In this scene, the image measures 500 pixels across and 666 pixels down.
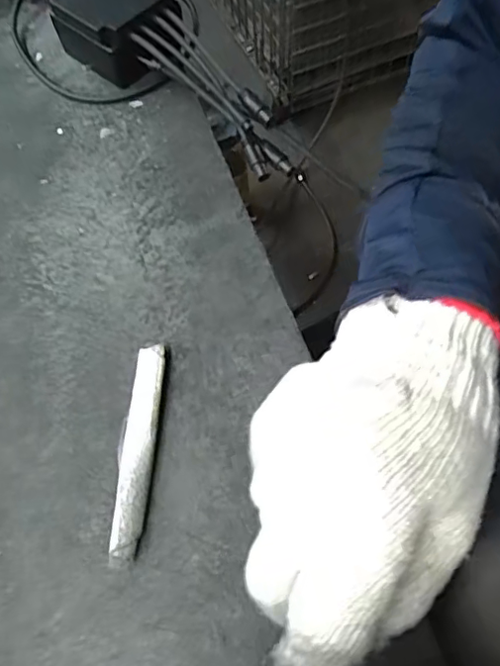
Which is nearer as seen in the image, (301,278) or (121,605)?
(121,605)

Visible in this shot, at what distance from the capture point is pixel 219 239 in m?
0.368

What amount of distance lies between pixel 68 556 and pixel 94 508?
0.085 ft

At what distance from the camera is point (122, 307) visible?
0.348 m

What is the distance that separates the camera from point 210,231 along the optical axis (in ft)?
1.221

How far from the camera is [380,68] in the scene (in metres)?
1.457

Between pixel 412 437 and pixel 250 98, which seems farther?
pixel 250 98

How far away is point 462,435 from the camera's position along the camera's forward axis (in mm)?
199

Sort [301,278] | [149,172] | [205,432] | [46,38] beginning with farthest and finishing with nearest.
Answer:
[301,278], [46,38], [149,172], [205,432]

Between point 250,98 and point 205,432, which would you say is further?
point 250,98

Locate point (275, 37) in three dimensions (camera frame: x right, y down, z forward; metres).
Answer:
(0.066, -0.763, 1.411)

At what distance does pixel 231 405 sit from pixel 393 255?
0.403ft

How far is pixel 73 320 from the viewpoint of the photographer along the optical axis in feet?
1.133

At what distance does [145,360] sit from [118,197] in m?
0.134

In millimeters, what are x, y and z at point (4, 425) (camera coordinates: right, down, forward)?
(-140, 53, 316)

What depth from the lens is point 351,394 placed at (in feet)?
0.705

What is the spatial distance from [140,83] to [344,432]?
0.354 m

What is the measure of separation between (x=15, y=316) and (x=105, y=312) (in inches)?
2.28

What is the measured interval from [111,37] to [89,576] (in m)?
0.363

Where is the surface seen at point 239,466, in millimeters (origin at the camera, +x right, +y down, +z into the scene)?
(-6, 72, 298)

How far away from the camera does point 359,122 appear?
1.542 meters

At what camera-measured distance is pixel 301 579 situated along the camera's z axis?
18.7 cm

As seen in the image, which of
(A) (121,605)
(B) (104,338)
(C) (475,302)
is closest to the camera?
(C) (475,302)
